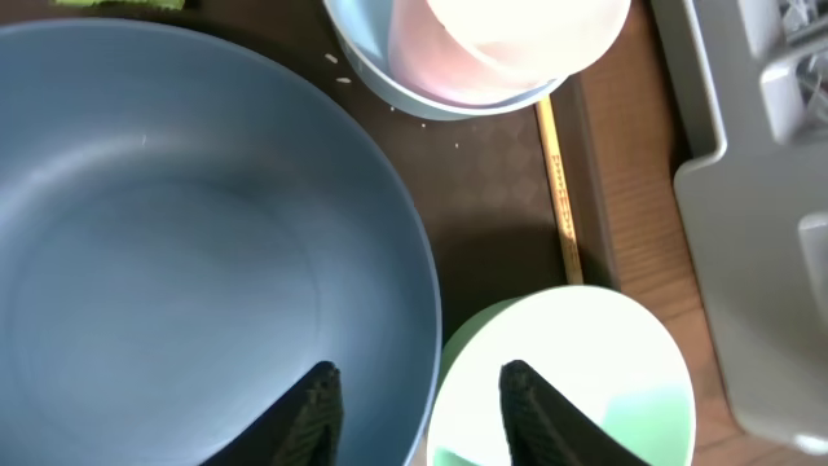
1. Left or right of the claw is the blue plate at column 216, row 264?
[a] right [b] left
[b] left
2. How far into the scene is the blue plate at column 216, row 264, counting from the camera?
[a] 0.373m [b] 0.087m [c] 0.774m [d] 0.180m
[d] 0.180m
